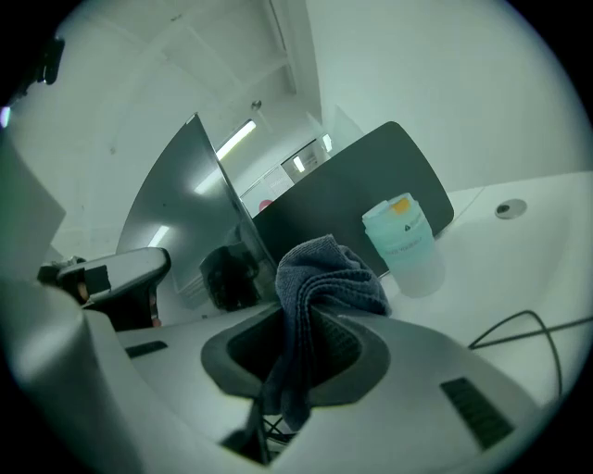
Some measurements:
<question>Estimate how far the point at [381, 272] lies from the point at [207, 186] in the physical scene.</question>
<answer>32.6cm</answer>
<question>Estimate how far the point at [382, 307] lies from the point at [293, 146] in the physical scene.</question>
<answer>303.3cm</answer>
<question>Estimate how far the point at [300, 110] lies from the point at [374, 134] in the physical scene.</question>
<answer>327.6cm</answer>
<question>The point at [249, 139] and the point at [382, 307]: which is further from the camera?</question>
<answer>the point at [249, 139]</answer>
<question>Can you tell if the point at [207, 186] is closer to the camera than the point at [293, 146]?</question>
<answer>yes</answer>
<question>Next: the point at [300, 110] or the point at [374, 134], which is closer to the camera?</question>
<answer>the point at [374, 134]</answer>
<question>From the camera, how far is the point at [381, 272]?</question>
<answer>24.2cm</answer>
